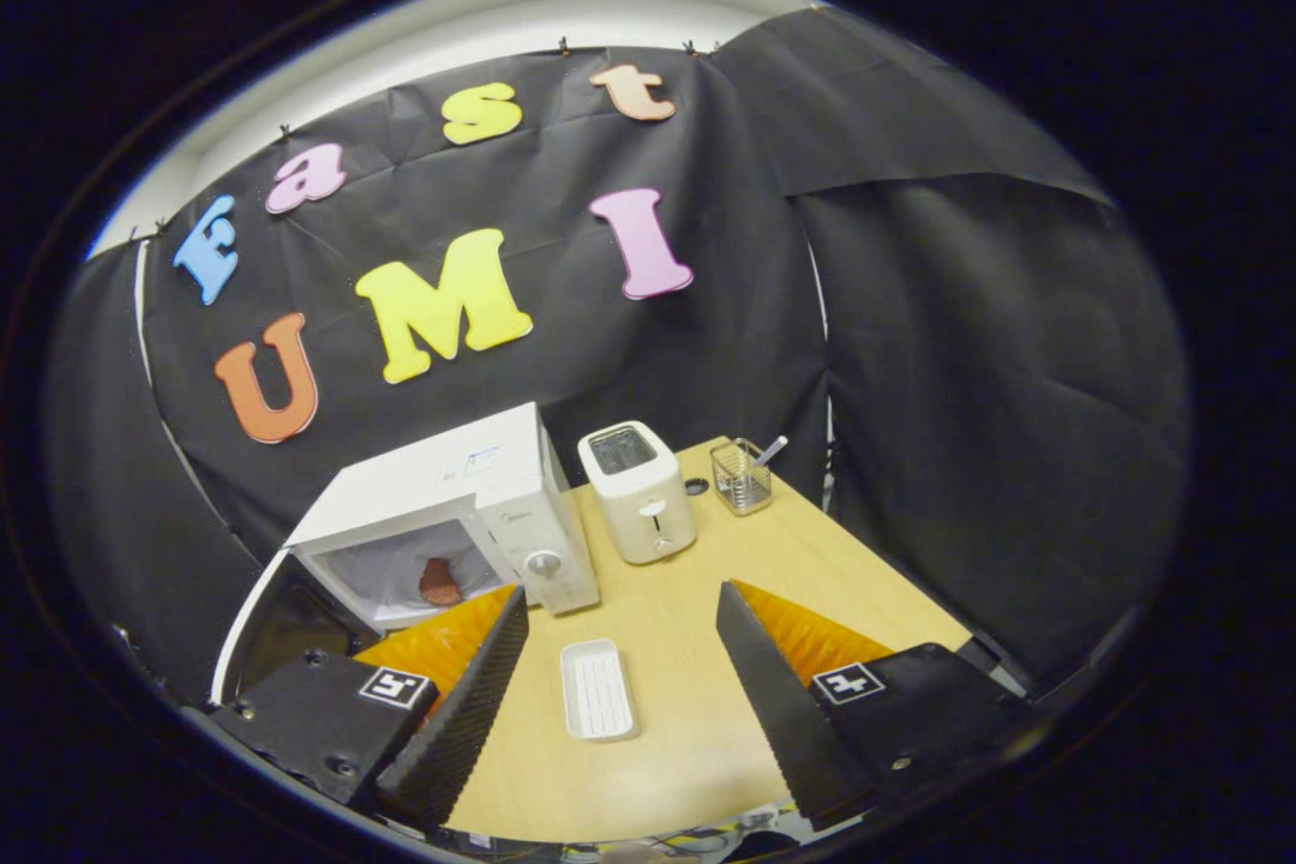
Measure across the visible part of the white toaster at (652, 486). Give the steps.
Physical size ≈ 11.6 cm
Opposite edges: (602, 506), (680, 475)
Size in the image = √((680 - 602)² + (506 - 475)²) = 84 px
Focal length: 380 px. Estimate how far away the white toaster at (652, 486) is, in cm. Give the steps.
Distance = focal length · physical size / size in the image = 380 · 11.6 / 84 = 52.5 cm
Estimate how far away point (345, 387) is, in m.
0.744
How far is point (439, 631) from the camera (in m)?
0.100
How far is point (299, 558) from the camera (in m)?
0.385
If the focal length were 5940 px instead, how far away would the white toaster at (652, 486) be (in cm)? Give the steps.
Distance = focal length · physical size / size in the image = 5940 · 11.6 / 84 = 820.3 cm
